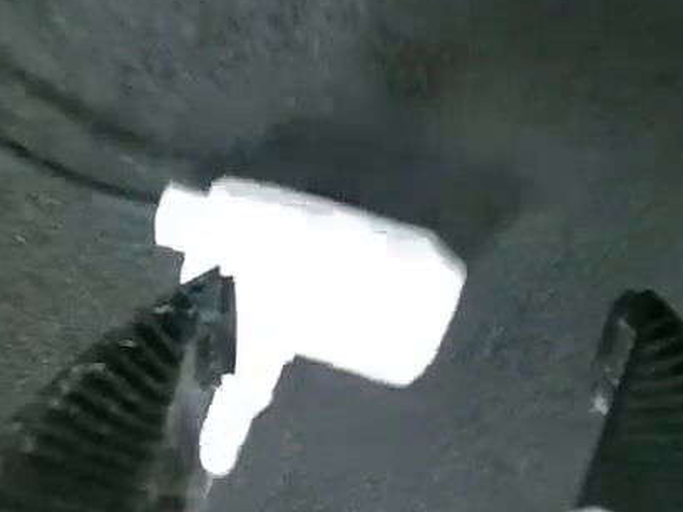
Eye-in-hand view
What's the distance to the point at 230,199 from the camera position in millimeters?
143 millimeters.
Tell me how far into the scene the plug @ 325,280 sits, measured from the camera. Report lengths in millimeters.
146 millimeters.
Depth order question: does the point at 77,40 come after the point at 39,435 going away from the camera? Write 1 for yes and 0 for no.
1
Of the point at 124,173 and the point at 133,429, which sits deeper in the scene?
The point at 124,173.
